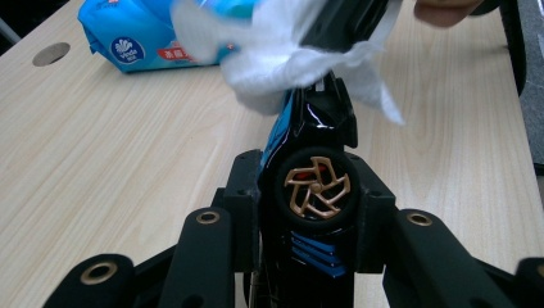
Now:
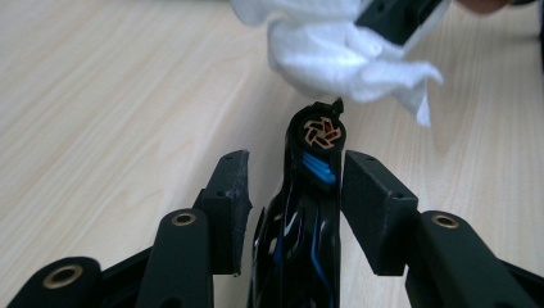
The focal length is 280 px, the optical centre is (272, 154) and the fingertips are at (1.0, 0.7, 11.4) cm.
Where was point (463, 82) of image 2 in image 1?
[438, 97]
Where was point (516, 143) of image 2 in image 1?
[496, 145]
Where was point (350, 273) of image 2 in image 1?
out of view
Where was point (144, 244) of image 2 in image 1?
out of view
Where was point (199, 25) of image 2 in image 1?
[177, 95]
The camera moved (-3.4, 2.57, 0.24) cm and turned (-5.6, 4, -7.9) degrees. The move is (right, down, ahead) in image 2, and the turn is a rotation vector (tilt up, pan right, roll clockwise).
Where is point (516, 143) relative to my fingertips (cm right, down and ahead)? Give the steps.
Same point in image 1: (496, 145)
Lens distortion: small
With the camera's turn undone = (496, 145) rotated by (5.6, -4, 7.9) degrees = (467, 147)
Shift in x = 467 - 516 = -49 px
Pixels from centre = 467 - 272 = 195 px
Depth = (focal length * move right - pixels from centre * move ahead) / shift = (280 * (-3.4) - 195 * 0.24) / (-49) = (-952 - 46.8) / (-49) = -998.8 / (-49) = 20.4 cm
Right of the camera ≈ 18.0 cm
Down from the camera ≈ -0.8 cm
From the fingertips = (right, down, depth) - fingertips = (18.0, -0.8, 20.4) - (1.0, 0.7, 11.4) = (17.0, -1.5, 9.0) cm
Would closing now pinch that exact spot? no
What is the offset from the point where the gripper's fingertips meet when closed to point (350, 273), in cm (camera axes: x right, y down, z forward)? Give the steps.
Same point in image 1: out of view, so can't triangulate
Depth by eye ≈ 15.5 cm
Right of the camera = (x - centre x) * depth / focal length = (350 - 272) * 15.5 / 280 = 4.3 cm
Down from the camera = (y - centre y) * depth / focal length = (273 - 154) * 15.5 / 280 = 6.6 cm
From the fingertips = (right, down, depth) - fingertips = (4.3, 6.6, 15.5) - (1.0, 0.7, 11.4) = (3.3, 5.9, 4.1) cm
Would closing now pinch that exact spot? no
